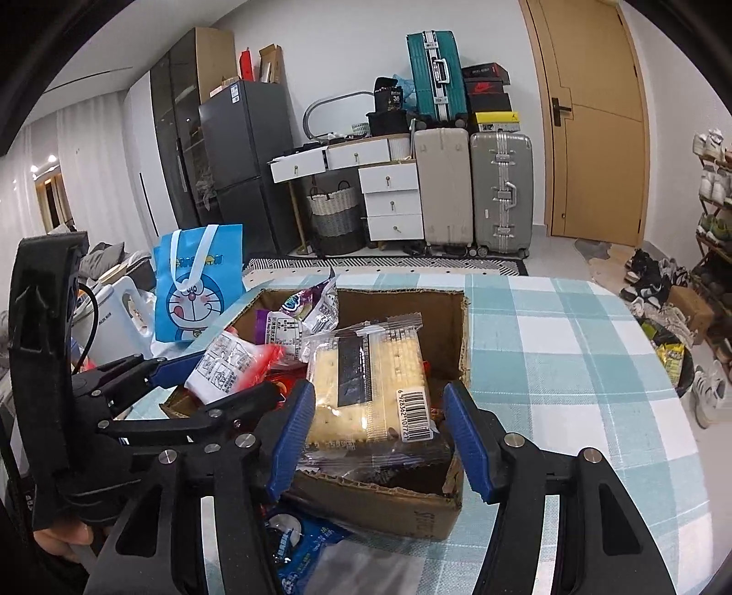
The scene depth at the surface at 339,371 is 0.152m.
Along the camera's viewing axis, the surface at 454,430 is 0.095m out.
The range from the camera to the surface at 320,241 is 2.142m.
Looking through the camera, the surface at 375,254 is about 2.011m away.
Seen from the camera, the surface at 306,198 lies at a depth of 2.071m.
